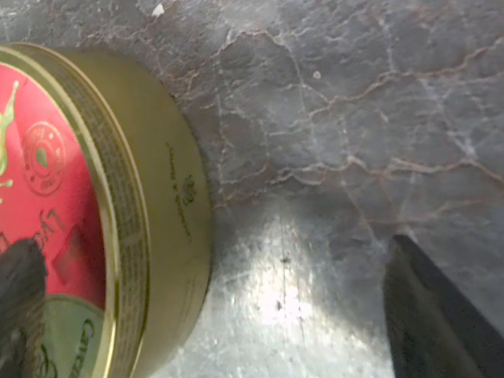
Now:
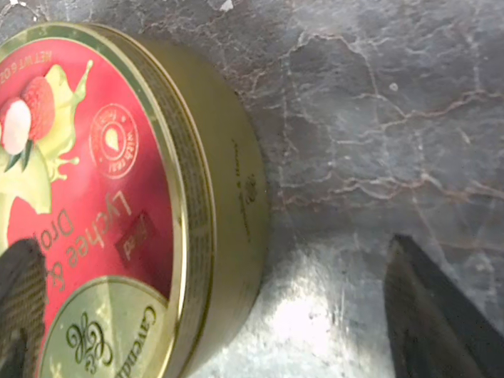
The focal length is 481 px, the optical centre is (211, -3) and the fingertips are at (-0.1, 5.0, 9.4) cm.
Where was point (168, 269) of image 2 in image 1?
[102, 281]
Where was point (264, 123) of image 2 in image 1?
[201, 122]
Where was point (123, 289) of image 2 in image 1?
[62, 306]
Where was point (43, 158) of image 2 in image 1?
out of view
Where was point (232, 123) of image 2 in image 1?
[167, 126]
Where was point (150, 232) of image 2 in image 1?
[83, 246]
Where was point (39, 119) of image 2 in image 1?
out of view
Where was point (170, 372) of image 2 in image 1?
out of view
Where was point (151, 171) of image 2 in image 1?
[80, 185]
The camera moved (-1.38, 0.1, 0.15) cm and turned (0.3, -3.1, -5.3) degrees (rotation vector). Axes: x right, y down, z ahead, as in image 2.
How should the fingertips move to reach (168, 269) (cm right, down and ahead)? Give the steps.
Same point in image 1: (102, 281)
Lens distortion: small
Without the rotation = (102, 281) rotated by (-0.3, 3.1, 5.3) degrees = (103, 271)
Shift in x = 103 − 168 = -65 px
Pixels from centre = 103 − 211 = -108 px
Depth = (focal length × move right − pixels from centre × move ahead) / shift = (481 × (-1.38) − (-108) × 0.15) / (-65) = (-663.78 − (-16.2)) / (-65) = -647.58 / (-65) = 10.0 cm
Right of the camera ≈ -0.9 cm
Down from the camera ≈ 5.3 cm
From the fingertips = (right, down, depth) − fingertips = (-0.9, 5.3, 10.0) − (-0.1, 5.0, 9.4) = (-0.8, 0.3, 0.6) cm
Between the fingers? yes
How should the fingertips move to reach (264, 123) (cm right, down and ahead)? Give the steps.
Same point in image 1: (201, 122)
Lens distortion: small
Without the rotation = (201, 122) rotated by (-0.3, 3.1, 5.3) degrees = (215, 124)
Shift in x = 215 − 264 = -49 px
Pixels from centre = 215 − 211 = 4 px
Depth = (focal length × move right − pixels from centre × move ahead) / shift = (481 × (-1.38) − 4 × 0.15) / (-49) = (-663.78 − 0.6) / (-49) = -664.38 / (-49) = 13.6 cm
Right of the camera ≈ 1.5 cm
Down from the camera ≈ 3.3 cm
From the fingertips = (right, down, depth) − fingertips = (1.5, 3.3, 13.6) − (-0.1, 5.0, 9.4) = (1.6, -1.7, 4.2) cm
Between the fingers? no
